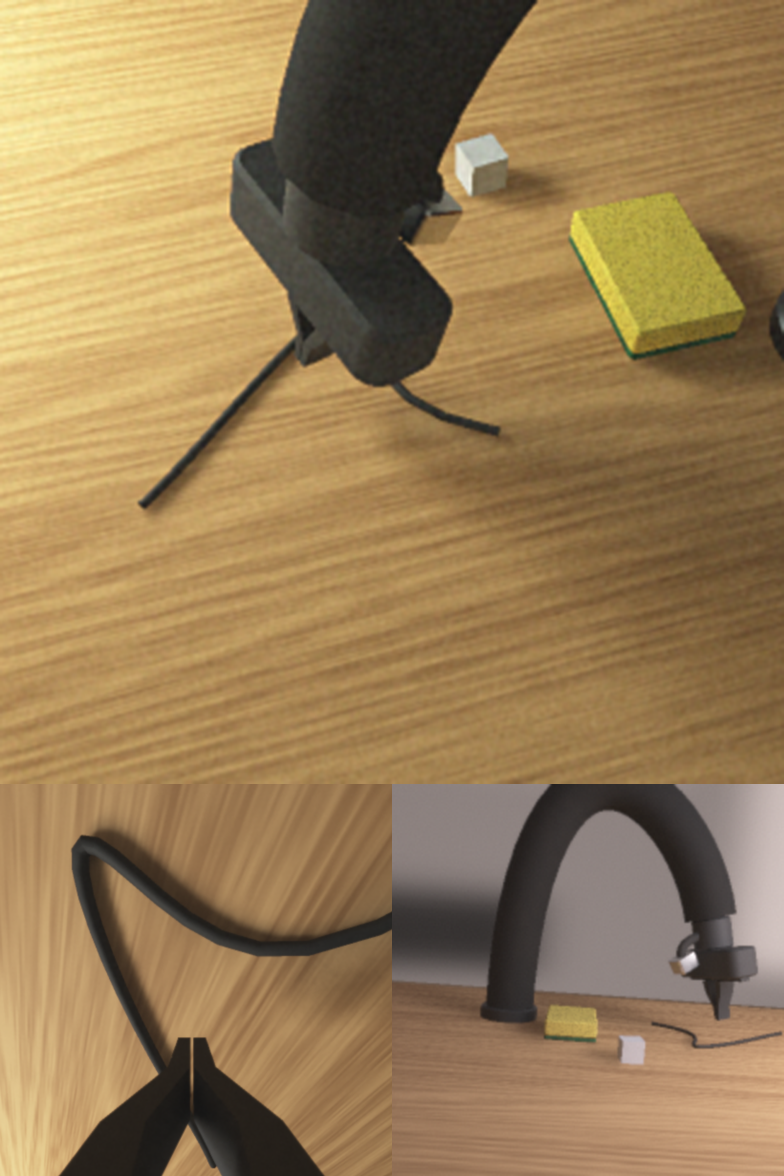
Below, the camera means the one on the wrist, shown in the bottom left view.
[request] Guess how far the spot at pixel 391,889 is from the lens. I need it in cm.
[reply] Maybe 8.9 centimeters.
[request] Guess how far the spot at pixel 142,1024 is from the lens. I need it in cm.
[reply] Maybe 12.0 centimeters.
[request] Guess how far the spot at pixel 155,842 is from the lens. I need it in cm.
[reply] Maybe 9.3 centimeters.
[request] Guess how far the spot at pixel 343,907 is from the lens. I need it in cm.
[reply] Maybe 9.3 centimeters.
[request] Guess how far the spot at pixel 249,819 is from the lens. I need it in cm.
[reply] Maybe 8.7 centimeters.
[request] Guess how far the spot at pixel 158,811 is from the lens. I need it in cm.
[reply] Maybe 8.9 centimeters.
